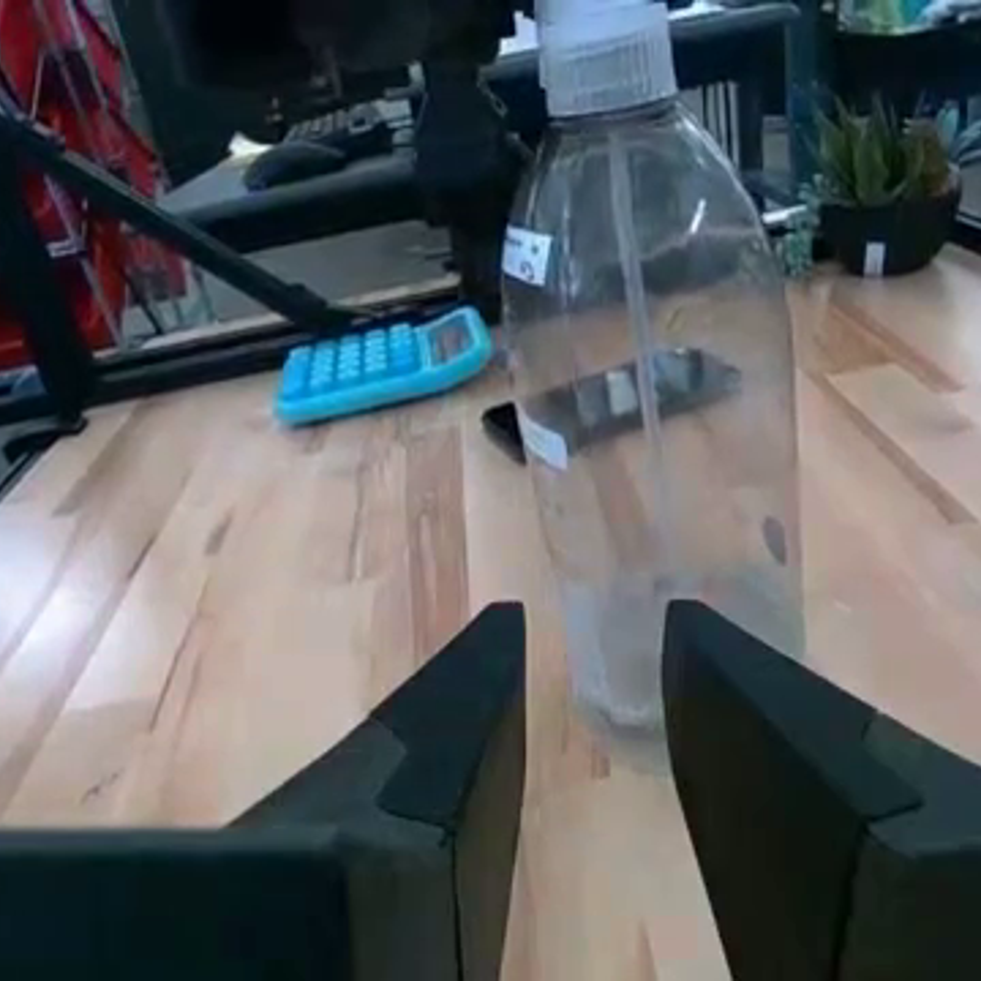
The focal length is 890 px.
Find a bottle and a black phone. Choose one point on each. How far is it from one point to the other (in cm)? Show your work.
Bottle: pixel (647, 312), depth ≈ 21.8 cm
Black phone: pixel (592, 410), depth ≈ 23.3 cm
Gap across the image ≈ 2.6 cm
Depth gap = 23.3 − 21.8 = 1.5 cm
Total distance = √(gap across the image² + depth gap²) = √(2.6² + 1.5²) = 3.0 cm
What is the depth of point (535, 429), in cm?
24.7
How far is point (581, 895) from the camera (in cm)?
26.1
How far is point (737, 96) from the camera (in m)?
1.14
